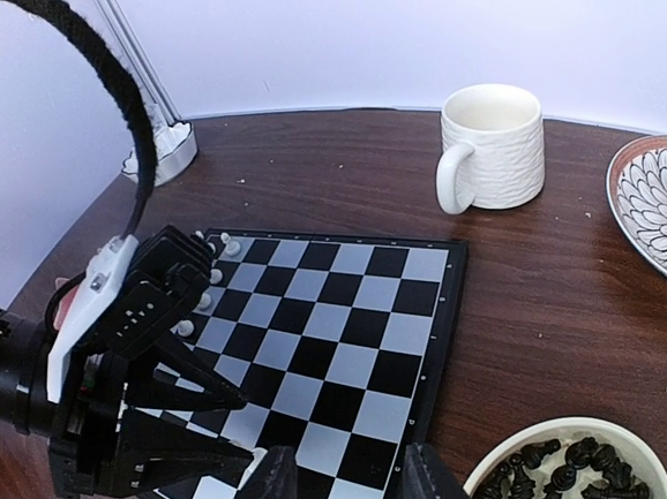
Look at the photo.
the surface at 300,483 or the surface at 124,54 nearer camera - The surface at 300,483
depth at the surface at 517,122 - 33.1 centimeters
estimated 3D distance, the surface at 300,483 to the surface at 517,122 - 35.3 centimeters
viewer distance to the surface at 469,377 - 25.1 centimeters
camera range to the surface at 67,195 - 64.2 centimeters
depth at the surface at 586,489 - 16.1 centimeters
